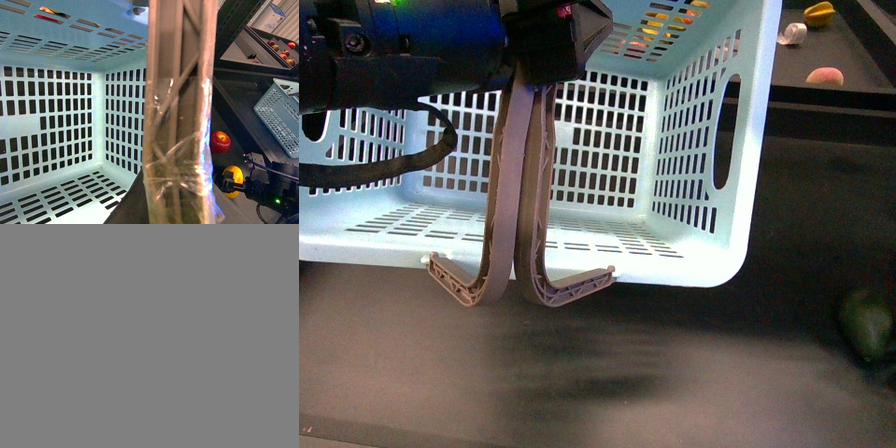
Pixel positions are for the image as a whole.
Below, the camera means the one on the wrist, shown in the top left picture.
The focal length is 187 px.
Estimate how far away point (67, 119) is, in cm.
33.2
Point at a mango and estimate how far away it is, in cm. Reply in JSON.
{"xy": [236, 179], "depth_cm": 58.9}
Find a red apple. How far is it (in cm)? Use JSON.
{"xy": [220, 141], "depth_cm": 68.6}
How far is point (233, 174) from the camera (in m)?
0.59
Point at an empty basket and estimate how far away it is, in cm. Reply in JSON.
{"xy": [56, 116], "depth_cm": 31.7}
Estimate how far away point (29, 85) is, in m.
0.28
